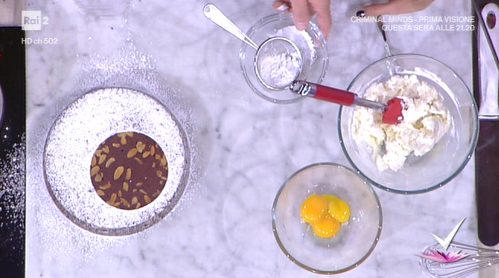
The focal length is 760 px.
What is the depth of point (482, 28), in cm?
127.7
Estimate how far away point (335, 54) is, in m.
1.287
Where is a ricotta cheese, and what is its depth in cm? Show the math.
Pixel: (407, 131)
Endpoints: (369, 147), (440, 94)
Apparent size = √((440 − 369)² + (147 − 94)²) = 89 px
True size ≈ 14.3 cm
Depth = focal length × true size / apparent size = 760 × 14.3 / 89 = 122.1 cm
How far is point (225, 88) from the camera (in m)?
1.289
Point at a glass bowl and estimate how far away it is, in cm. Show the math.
Pixel: (441, 152)
Endpoints: (406, 193), (427, 57)
Apparent size = √((427 − 406)² + (193 − 57)²) = 138 px
True size ≈ 22.6 cm
Depth = focal length × true size / apparent size = 760 × 22.6 / 138 = 124.5 cm
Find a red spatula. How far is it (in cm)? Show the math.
Pixel: (350, 99)
Endpoints: (291, 85), (403, 116)
Apparent size = √((403 − 291)² + (116 − 85)²) = 116 px
True size ≈ 17.9 cm
Depth = focal length × true size / apparent size = 760 × 17.9 / 116 = 117.3 cm
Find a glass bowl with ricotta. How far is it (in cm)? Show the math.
Pixel: (419, 129)
Endpoints: (383, 188), (438, 62)
Apparent size = √((438 − 383)² + (188 − 62)²) = 137 px
True size ≈ 22.5 cm
Depth = focal length × true size / apparent size = 760 × 22.5 / 137 = 124.8 cm
